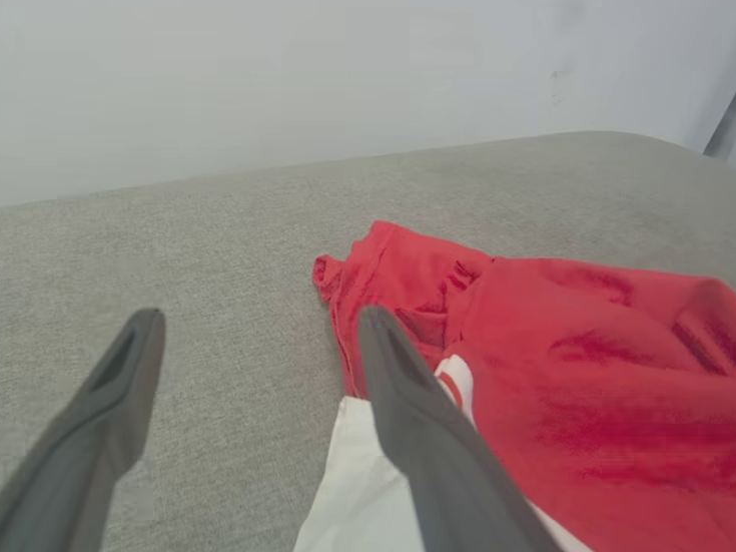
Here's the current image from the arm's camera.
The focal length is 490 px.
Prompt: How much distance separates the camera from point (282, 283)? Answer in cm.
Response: 28.9 cm

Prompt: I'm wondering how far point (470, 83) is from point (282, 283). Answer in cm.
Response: 57.0 cm

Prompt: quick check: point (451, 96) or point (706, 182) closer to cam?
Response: Point (706, 182)

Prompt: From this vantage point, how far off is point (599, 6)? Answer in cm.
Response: 79.0 cm

